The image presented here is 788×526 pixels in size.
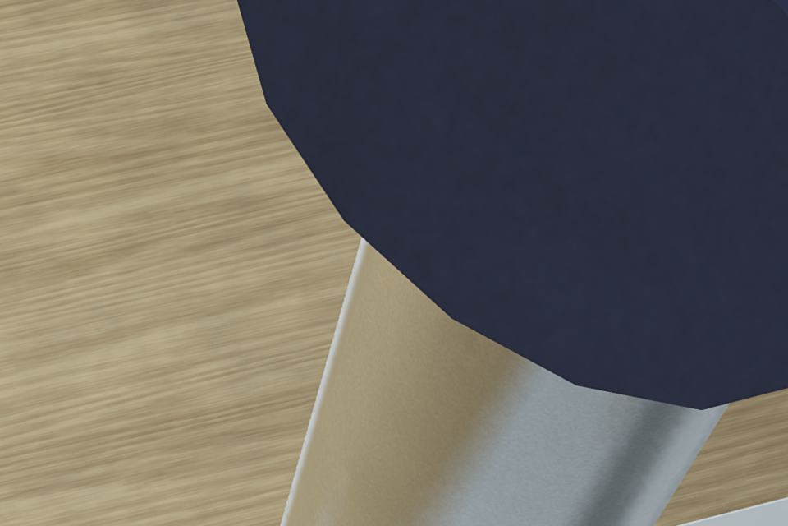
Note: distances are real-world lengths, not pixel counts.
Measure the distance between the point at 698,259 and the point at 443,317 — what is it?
3.26 inches

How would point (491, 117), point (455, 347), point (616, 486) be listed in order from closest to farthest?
point (491, 117) → point (455, 347) → point (616, 486)

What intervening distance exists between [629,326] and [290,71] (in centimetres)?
5.9

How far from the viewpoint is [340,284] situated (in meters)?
1.774

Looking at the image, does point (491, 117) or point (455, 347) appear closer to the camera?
point (491, 117)

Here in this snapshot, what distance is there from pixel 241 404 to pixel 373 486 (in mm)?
1299

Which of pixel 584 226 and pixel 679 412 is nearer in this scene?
pixel 584 226

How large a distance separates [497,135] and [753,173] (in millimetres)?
39

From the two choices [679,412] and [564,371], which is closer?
[564,371]

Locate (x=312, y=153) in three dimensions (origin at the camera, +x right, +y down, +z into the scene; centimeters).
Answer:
(-1.2, -1.6, 30.9)

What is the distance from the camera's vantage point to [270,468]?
165.6 cm

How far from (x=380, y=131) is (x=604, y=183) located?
3.7cm

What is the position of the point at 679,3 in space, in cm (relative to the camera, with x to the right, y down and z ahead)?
(3.3, -3.0, 24.4)

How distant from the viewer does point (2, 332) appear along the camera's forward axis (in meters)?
1.742

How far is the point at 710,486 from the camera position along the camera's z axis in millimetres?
1645

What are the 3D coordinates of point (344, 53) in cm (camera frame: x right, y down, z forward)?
(-0.7, -2.8, 28.9)

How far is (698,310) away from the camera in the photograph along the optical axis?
280 millimetres

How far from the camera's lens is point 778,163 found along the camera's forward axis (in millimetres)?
252

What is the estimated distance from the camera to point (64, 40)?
196.0cm

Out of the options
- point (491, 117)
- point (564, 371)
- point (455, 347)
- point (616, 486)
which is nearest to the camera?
point (491, 117)

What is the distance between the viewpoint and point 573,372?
30.7cm

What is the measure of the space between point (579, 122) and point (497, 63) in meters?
0.013

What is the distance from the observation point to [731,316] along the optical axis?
27.7cm
